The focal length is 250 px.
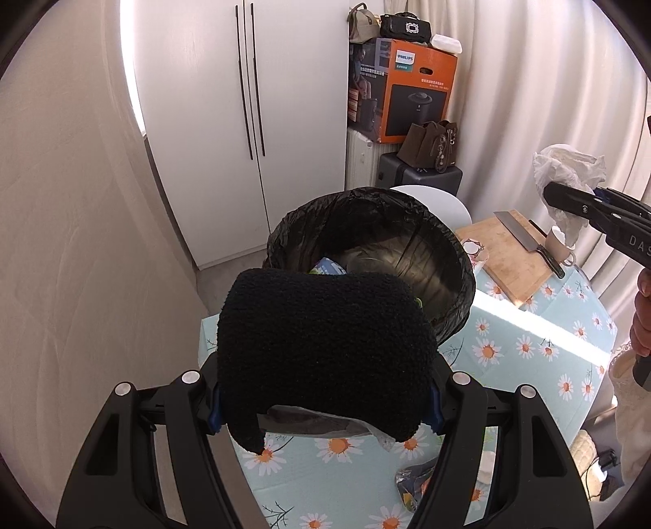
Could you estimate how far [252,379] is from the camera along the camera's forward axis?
68 millimetres

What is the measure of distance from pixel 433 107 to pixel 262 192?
3.339ft

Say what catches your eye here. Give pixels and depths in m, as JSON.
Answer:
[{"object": "black cloth", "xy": [322, 346], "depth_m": 0.071}]

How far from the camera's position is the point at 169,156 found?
91.4 centimetres

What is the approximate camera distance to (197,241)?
130.1 cm

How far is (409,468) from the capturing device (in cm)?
24.6

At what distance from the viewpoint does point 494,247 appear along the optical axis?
0.53 meters

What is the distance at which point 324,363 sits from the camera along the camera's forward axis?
69 mm

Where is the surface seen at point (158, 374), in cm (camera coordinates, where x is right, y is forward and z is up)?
(-42.5, 49.1, -28.0)

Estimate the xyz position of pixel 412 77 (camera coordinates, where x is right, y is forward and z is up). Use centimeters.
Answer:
(39.0, 83.4, 83.5)

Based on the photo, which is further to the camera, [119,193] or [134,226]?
[134,226]

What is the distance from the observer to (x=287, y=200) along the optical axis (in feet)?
4.56

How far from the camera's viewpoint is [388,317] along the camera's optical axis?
76mm

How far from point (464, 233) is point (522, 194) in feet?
2.23

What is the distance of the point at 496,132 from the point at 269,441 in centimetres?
133.2

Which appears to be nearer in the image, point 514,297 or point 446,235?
point 446,235

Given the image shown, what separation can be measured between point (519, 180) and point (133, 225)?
1.51m

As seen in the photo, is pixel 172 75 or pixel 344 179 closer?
pixel 172 75
